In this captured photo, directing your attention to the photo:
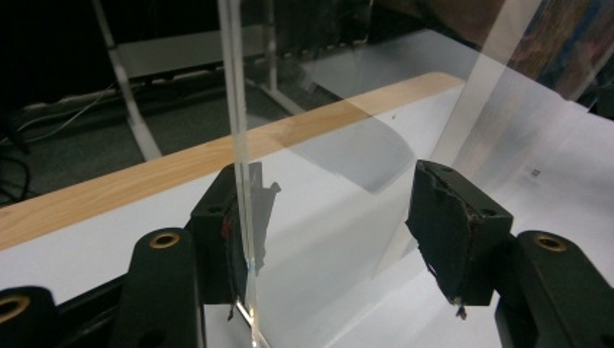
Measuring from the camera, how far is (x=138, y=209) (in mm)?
280

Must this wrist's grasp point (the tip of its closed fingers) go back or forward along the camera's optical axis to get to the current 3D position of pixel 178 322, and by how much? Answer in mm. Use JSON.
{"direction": "back", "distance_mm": 63}

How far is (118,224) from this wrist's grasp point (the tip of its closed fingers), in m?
0.234

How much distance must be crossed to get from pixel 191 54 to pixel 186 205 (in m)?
1.543

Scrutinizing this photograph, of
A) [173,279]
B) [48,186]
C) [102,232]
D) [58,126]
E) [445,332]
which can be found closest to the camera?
[173,279]

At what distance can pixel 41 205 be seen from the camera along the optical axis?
0.995ft

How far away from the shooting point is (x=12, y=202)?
116.8 centimetres

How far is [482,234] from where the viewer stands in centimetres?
7.3

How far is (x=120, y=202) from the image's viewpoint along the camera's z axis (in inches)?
12.28

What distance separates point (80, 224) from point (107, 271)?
6.5cm

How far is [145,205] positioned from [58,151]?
1508 millimetres

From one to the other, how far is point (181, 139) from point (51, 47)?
0.838 meters

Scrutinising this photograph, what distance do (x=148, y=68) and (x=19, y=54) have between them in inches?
25.42

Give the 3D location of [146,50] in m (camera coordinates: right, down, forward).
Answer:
(-0.758, -0.588, 1.478)

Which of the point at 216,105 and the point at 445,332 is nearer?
the point at 445,332

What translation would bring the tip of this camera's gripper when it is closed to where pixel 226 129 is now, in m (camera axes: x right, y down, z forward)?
(-0.425, -0.231, 1.509)

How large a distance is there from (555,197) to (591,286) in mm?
321

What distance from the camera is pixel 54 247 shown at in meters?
0.246

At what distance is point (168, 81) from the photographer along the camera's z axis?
6.378 ft

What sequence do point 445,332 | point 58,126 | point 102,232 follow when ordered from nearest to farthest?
point 445,332 < point 102,232 < point 58,126

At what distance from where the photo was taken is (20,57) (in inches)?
60.99

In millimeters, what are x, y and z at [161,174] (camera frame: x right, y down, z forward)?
(-161, 0, 347)

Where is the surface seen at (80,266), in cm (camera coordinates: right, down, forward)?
(-17.0, 6.9, 23.4)

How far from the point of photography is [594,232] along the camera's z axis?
0.275m

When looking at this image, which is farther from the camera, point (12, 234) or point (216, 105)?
point (216, 105)

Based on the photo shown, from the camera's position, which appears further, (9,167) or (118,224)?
(9,167)

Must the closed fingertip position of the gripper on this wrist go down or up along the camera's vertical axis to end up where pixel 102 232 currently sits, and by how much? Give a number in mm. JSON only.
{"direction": "down", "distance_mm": 46}
